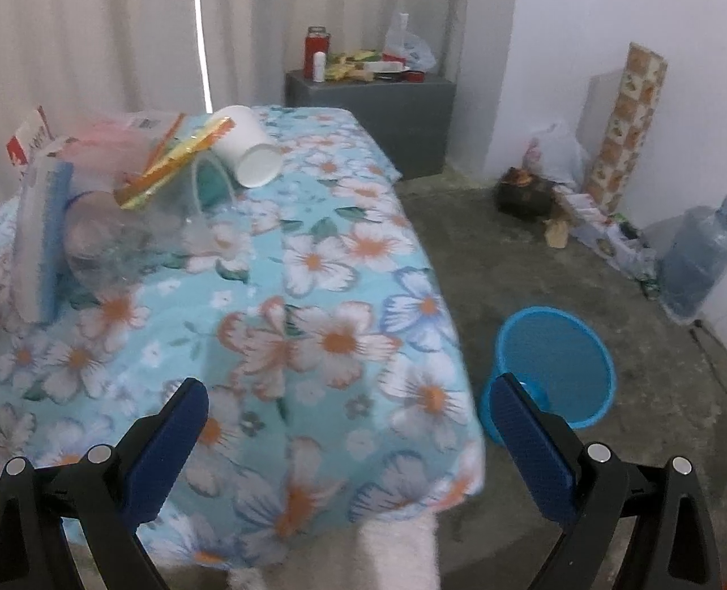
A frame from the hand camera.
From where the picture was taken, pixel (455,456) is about 183 millimeters away.
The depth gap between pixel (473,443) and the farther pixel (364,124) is 867 millimeters.
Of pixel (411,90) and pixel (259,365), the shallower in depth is pixel (259,365).
